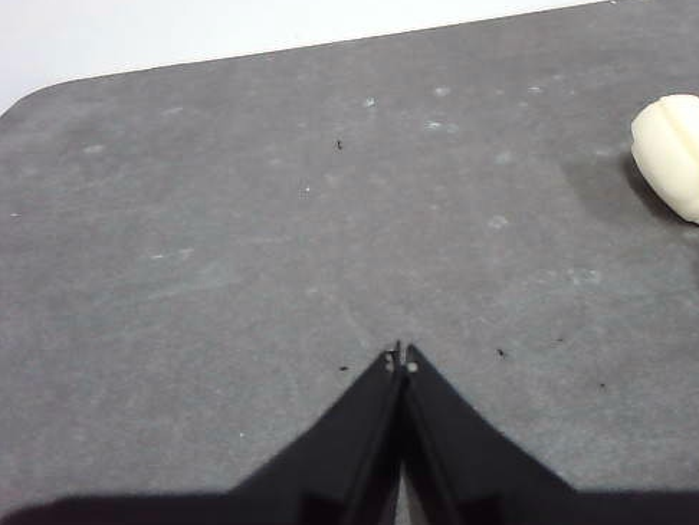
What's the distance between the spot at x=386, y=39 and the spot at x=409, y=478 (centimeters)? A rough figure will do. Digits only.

66

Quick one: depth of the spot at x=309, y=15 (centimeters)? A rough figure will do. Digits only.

70

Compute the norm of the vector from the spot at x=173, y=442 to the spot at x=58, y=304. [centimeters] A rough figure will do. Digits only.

14

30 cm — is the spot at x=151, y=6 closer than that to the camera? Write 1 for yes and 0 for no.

0

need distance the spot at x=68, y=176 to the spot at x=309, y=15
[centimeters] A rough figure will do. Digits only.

32

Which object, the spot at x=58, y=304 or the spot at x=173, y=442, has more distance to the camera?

spot at x=58, y=304

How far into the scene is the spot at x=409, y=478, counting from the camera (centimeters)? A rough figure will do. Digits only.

11

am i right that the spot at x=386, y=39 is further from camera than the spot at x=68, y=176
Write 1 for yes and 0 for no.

1

